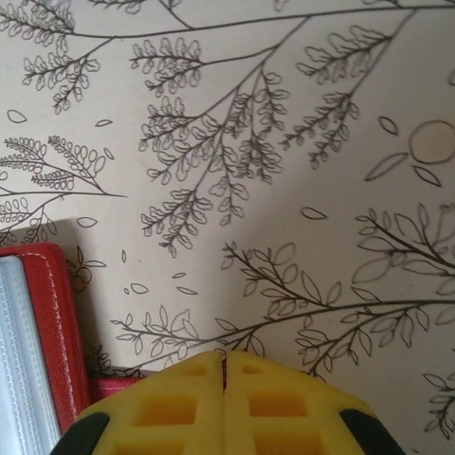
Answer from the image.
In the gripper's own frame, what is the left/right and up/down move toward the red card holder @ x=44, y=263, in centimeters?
Left by 4.7 cm / up by 2.2 cm
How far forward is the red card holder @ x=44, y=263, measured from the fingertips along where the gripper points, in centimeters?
1.5 cm
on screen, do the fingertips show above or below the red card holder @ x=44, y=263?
Below
